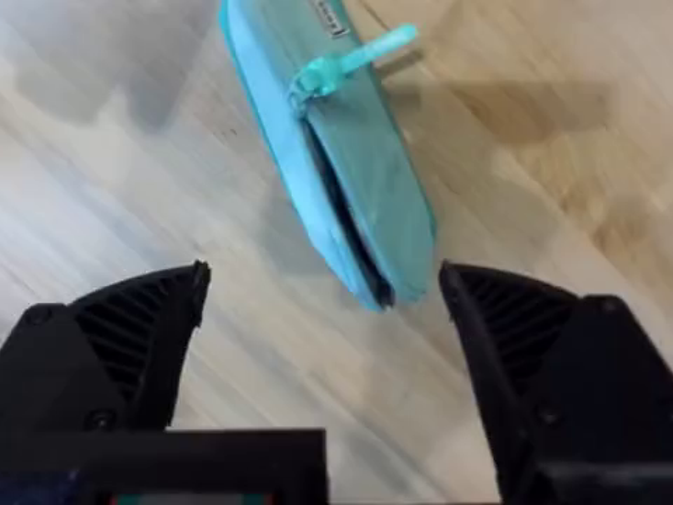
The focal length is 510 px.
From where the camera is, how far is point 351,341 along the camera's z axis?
410 millimetres

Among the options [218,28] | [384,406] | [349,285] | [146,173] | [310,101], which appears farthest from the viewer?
[384,406]

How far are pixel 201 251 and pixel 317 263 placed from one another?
0.09 metres

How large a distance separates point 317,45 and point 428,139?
0.380 feet

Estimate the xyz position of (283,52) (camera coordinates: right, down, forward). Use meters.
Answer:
(-0.029, -0.109, 0.276)

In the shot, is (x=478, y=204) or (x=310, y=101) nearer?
(x=310, y=101)

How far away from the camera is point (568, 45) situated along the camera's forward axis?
34.6cm

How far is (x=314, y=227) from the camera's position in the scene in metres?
0.30

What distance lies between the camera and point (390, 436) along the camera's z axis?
1.411ft

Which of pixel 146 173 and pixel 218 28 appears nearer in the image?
pixel 218 28

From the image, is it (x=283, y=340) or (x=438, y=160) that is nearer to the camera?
(x=438, y=160)

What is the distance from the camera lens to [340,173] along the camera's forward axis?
0.918ft

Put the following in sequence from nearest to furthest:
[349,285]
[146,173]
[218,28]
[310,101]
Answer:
[310,101]
[349,285]
[218,28]
[146,173]

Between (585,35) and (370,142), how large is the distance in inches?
6.69

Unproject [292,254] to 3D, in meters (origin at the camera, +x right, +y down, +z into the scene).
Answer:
(-0.034, 0.002, 0.395)

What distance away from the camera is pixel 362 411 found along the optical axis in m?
0.42

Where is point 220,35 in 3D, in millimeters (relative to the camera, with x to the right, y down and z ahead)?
(-83, -155, 361)

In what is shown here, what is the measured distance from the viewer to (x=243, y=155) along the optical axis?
379 mm

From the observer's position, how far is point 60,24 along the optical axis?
1.207 feet

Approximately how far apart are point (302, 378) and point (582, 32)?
323mm

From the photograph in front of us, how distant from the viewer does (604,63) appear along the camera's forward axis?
34.8 cm

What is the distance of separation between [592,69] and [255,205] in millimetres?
252
